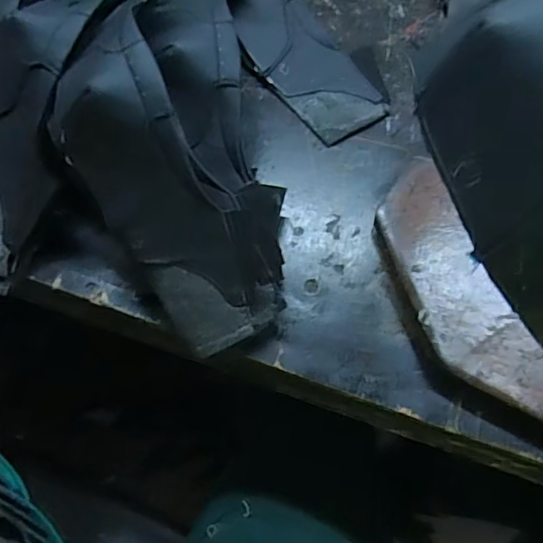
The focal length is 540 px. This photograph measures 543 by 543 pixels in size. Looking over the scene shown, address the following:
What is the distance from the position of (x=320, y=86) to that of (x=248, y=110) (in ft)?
0.22

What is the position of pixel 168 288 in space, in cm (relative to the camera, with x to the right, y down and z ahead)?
(-7.2, 1.1, 38.7)

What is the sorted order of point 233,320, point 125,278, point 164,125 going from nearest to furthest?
1. point 164,125
2. point 233,320
3. point 125,278

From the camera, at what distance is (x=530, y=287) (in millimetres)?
224

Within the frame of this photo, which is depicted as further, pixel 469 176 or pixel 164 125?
pixel 164 125

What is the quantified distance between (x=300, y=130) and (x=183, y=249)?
0.17 m

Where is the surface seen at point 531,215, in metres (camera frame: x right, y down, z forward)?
(0.102, -0.022, 0.208)

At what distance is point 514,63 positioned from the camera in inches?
7.72

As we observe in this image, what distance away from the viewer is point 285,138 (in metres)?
0.47

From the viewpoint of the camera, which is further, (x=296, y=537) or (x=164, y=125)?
(x=296, y=537)

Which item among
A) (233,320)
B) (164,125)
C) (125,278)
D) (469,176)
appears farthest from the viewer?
(125,278)

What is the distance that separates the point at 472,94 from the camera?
0.21 metres

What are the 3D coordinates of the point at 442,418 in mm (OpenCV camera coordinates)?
(116, 99, 368)

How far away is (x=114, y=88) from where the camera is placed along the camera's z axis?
336mm

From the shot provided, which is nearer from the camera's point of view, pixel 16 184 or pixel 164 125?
pixel 164 125

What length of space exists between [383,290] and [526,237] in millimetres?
198

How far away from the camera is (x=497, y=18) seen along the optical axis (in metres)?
0.20

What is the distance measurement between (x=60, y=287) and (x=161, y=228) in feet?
0.35

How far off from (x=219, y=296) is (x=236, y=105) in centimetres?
14.6

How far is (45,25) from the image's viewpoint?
394 mm

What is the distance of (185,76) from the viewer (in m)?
0.40

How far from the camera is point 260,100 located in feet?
1.58

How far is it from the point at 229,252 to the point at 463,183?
0.19m
